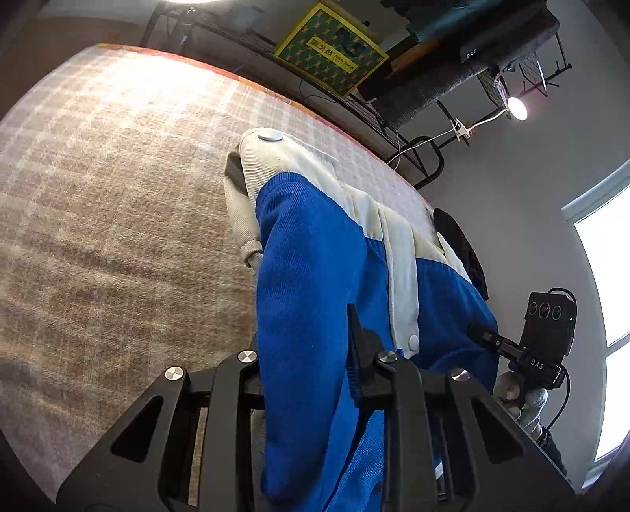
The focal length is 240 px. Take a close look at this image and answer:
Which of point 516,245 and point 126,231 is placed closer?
point 126,231

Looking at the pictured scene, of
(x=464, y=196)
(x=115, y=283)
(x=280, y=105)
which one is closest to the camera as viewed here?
(x=115, y=283)

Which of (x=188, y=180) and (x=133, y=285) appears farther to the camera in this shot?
(x=188, y=180)

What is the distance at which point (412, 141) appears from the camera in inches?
50.42

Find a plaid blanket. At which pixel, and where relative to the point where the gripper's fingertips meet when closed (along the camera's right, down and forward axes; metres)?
(118, 197), offset (-0.154, -0.076, 0.007)

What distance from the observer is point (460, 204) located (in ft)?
4.534

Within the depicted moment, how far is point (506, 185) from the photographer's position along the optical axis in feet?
3.697

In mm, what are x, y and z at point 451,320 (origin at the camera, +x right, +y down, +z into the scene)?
(119, 61, 186)

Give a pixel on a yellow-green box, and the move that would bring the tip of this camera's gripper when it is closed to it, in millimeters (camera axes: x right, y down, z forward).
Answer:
[331, 51], offset (49, -722, 493)

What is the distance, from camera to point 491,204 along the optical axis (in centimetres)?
120.4

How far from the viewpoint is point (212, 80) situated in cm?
26.0

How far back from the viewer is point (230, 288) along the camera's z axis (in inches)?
6.94

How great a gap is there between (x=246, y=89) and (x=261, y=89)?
1.37 inches

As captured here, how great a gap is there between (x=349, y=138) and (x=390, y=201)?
15.3cm

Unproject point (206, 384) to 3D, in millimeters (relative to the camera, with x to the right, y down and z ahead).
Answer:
(-37, 45, 66)

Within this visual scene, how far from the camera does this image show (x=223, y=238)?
0.189 meters

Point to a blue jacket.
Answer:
[315,256]

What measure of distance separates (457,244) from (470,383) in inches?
22.47

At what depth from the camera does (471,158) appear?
4.427 feet

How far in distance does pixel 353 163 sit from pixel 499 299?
123.3cm

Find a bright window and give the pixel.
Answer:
[603, 276]
